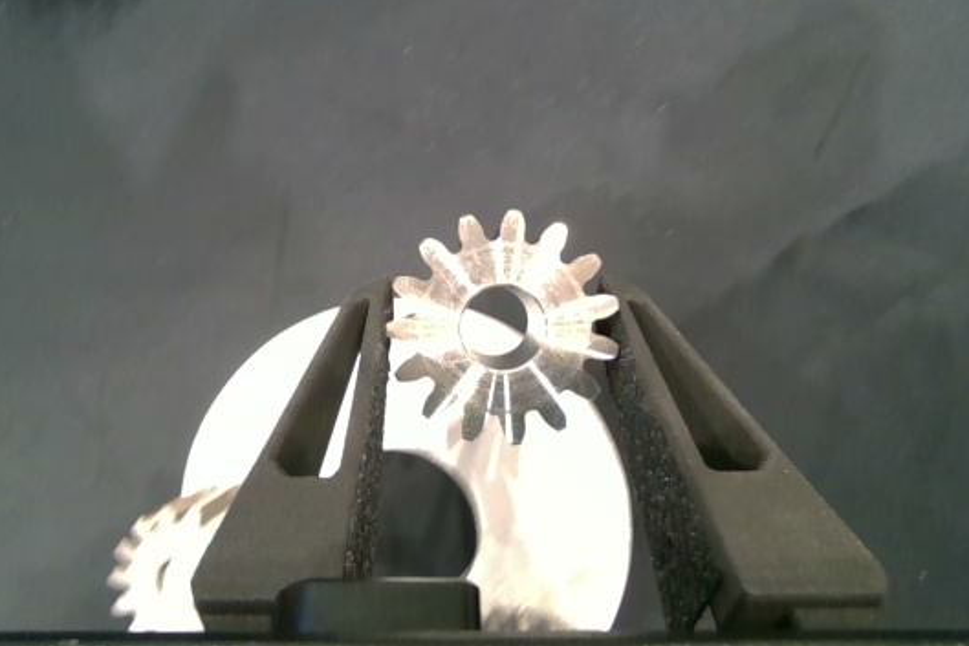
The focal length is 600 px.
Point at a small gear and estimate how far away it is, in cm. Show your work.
Position in the image: (510, 383)
Opposite edges: (499, 417), (507, 211)
Span in the image = sqrt((507 - 499)^2 + (417 - 211)^2) = 206 px
Actual span: about 3.7 cm
Depth = focal length * actual span / span in the image = 600 * 3.7 / 206 = 10.8 cm
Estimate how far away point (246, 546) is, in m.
0.068
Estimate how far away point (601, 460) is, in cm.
17.0
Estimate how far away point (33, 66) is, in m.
0.200
